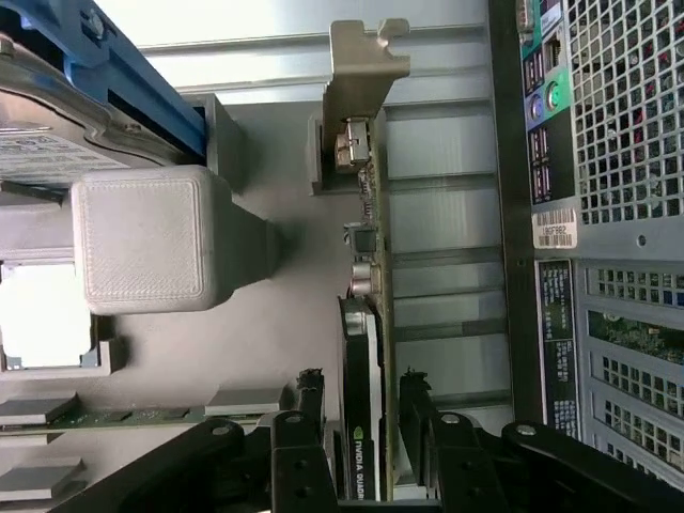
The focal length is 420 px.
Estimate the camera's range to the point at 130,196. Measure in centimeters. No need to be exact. 8
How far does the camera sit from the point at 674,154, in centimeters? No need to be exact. 12
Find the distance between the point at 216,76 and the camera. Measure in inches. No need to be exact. 9
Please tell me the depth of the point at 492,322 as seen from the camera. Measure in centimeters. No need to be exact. 23
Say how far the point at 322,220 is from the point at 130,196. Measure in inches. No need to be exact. 6
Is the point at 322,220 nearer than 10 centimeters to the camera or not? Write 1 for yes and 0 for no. 0
